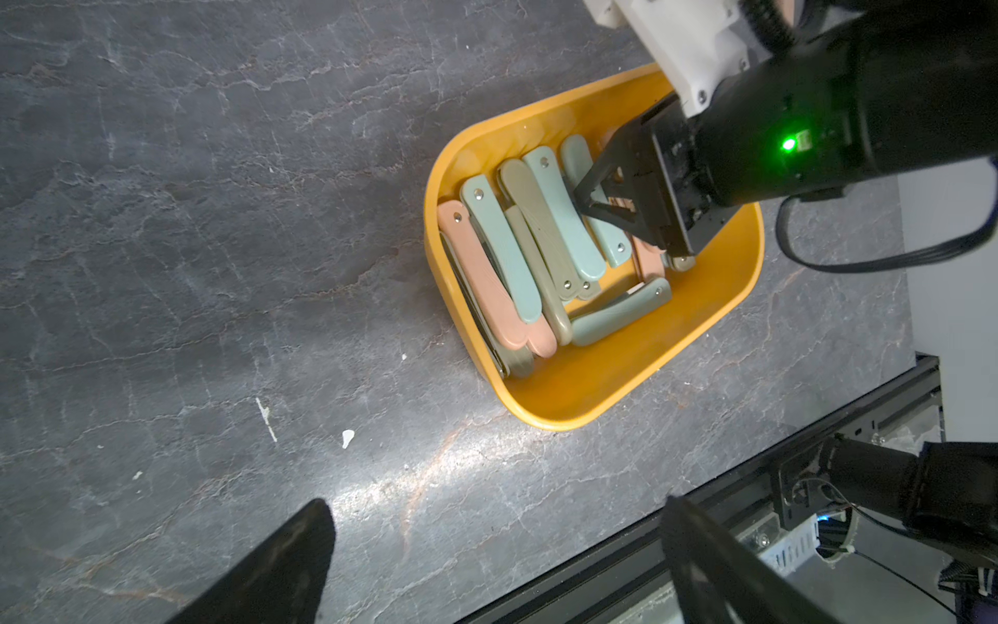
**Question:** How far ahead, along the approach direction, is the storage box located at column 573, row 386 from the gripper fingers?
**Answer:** 12.0 cm more.

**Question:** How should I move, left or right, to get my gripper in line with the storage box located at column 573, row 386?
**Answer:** My answer: right.

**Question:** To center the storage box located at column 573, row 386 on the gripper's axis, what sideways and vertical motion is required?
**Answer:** It's 5.1 cm to the right and 5.2 cm down in the gripper's frame.

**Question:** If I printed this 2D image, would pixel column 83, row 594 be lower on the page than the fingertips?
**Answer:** Yes.

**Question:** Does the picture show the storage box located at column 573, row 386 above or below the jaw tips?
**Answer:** In the picture, the storage box located at column 573, row 386 is above the jaw tips.

